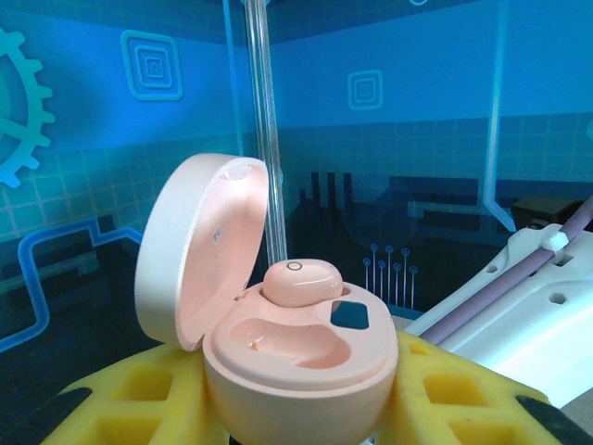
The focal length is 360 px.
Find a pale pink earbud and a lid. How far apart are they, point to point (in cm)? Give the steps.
Pale pink earbud: at (295, 283), depth ~ 8.6 cm
Lid: at (202, 235), depth ~ 7.5 cm
Difference in the image plane ~ 2.2 cm
Depth difference = 8.6 - 7.5 = 1.1 cm
Total distance = sqrt(difference in the image plane**2 + depth difference**2) = sqrt(2.2**2 + 1.1**2) = 2.5 cm
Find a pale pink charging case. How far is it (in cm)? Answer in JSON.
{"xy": [303, 379], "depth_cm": 5.6}
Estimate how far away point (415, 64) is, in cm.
67.4
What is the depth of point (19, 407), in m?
0.524
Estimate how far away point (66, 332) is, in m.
0.568
